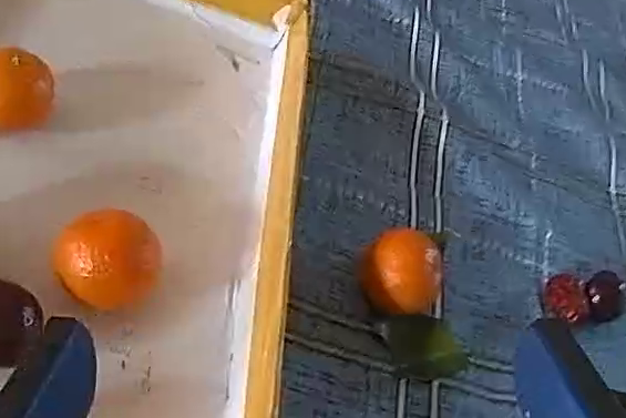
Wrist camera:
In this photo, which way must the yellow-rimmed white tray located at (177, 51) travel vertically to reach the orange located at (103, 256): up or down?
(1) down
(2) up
1
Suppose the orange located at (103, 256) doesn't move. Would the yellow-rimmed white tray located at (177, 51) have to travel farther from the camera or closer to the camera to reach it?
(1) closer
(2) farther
1
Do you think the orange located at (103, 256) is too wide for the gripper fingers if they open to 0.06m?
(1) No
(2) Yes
1
